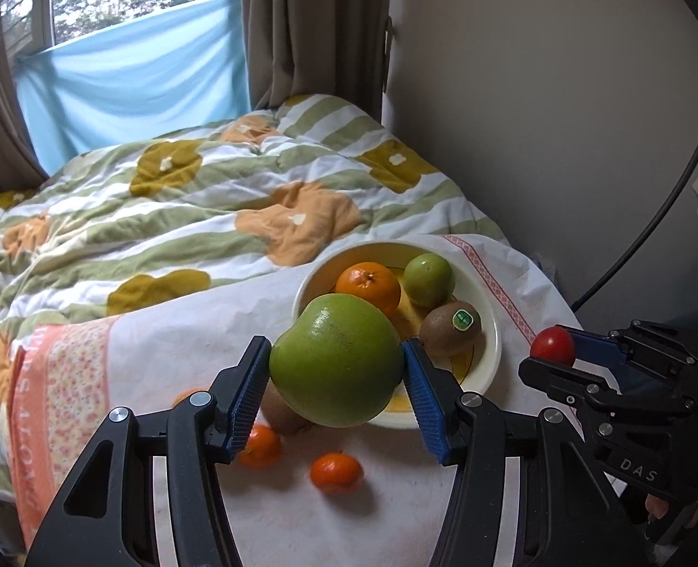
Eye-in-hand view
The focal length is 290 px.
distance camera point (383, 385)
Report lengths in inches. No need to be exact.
4
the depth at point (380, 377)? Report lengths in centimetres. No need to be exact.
10
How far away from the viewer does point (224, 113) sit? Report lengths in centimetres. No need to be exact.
110
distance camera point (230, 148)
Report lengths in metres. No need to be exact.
0.70
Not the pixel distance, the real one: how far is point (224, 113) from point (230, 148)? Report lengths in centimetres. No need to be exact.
62
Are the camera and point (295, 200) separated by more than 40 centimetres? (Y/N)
Y
